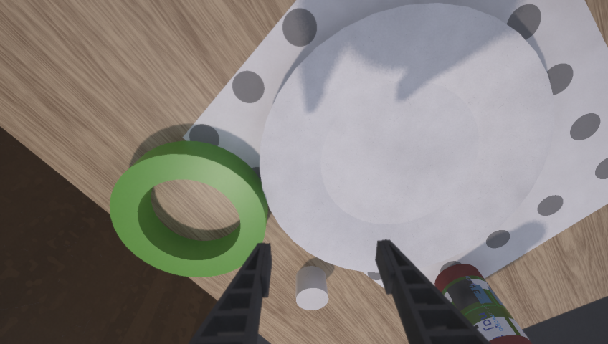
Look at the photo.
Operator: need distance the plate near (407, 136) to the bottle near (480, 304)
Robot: As the crow flies, the plate near (407, 136) to the bottle near (480, 304) is 0.16 m.
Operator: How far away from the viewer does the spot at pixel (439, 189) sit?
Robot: Judging by eye, the spot at pixel (439, 189) is 0.24 m from the camera.
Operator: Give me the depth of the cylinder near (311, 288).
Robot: The depth of the cylinder near (311, 288) is 0.26 m.
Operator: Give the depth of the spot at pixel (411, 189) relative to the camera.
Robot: The camera's distance to the spot at pixel (411, 189) comes out to 0.24 m.
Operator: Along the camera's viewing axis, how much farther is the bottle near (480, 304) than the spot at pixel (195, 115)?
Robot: The depth gap between the spot at pixel (195, 115) and the farther bottle near (480, 304) is 0.04 m.
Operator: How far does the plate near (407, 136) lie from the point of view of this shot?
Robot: Measured from the camera, the plate near (407, 136) is 0.22 m away.
